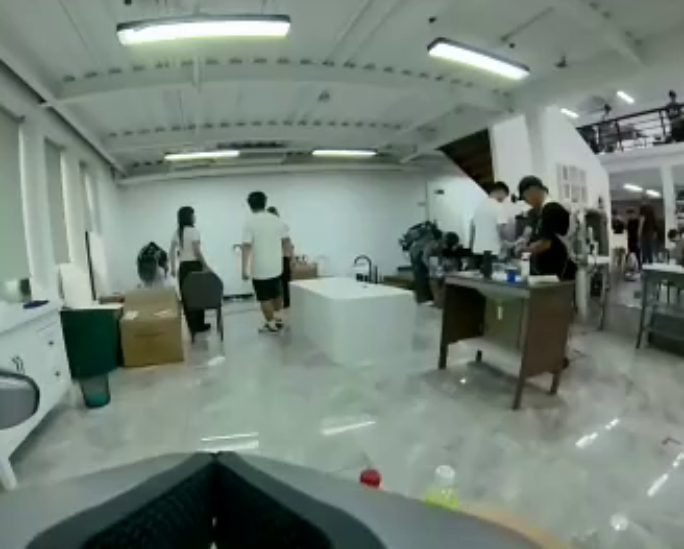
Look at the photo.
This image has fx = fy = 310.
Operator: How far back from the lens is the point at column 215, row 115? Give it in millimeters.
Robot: 3806 millimeters.
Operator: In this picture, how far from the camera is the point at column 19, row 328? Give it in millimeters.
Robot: 1009 millimeters.
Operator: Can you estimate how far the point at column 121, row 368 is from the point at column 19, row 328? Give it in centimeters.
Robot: 141.4 centimeters.
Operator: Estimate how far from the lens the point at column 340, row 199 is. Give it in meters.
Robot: 5.416 meters.
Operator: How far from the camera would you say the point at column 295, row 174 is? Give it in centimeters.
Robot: 509.8 centimeters.
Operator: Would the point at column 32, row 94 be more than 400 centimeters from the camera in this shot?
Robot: No.
